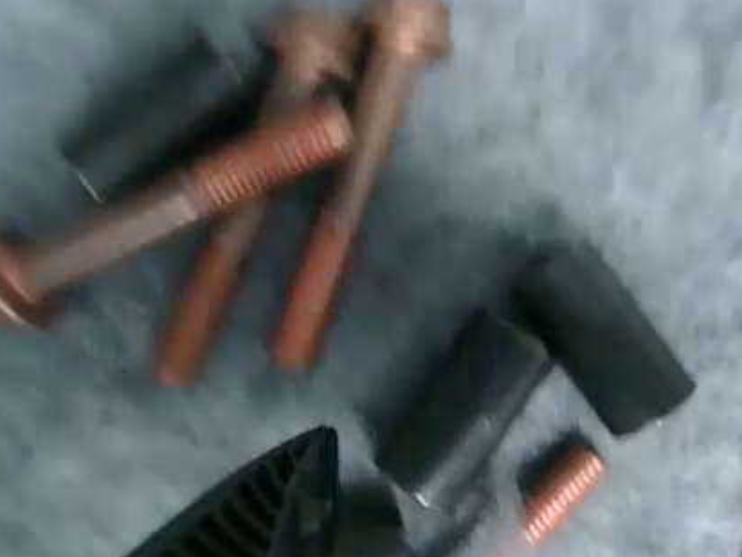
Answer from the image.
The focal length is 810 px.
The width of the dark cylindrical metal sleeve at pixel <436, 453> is 0.6 inches.
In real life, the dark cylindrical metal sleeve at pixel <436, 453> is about 1.3 inches long.
